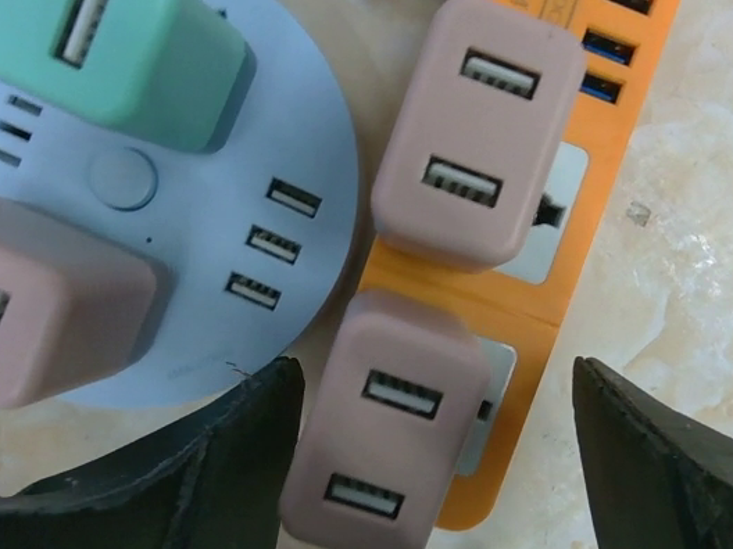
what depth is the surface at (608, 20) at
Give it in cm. 13.3 cm
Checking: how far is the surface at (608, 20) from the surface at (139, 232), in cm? 11.8 cm
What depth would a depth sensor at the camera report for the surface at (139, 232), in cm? 14.4 cm
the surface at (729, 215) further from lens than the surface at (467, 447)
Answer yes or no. yes
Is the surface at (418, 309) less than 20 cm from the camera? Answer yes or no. yes
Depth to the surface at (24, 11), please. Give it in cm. 9.2 cm
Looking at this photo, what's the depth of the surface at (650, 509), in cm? 9.0 cm
